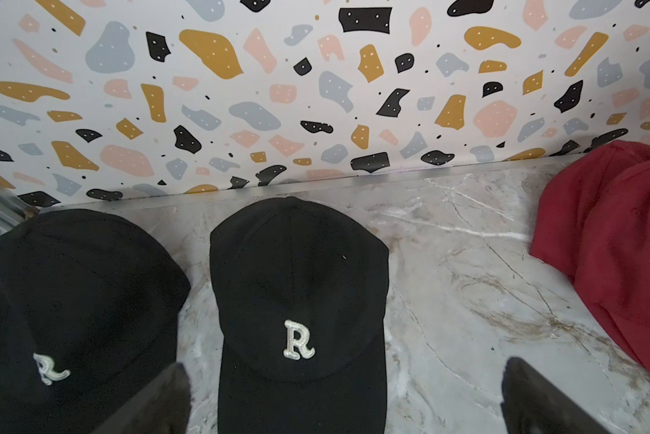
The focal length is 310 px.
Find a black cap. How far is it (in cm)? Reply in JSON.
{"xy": [297, 264], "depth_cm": 27.4}
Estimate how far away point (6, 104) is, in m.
0.344
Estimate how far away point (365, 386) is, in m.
0.291
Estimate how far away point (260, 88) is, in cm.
35.5
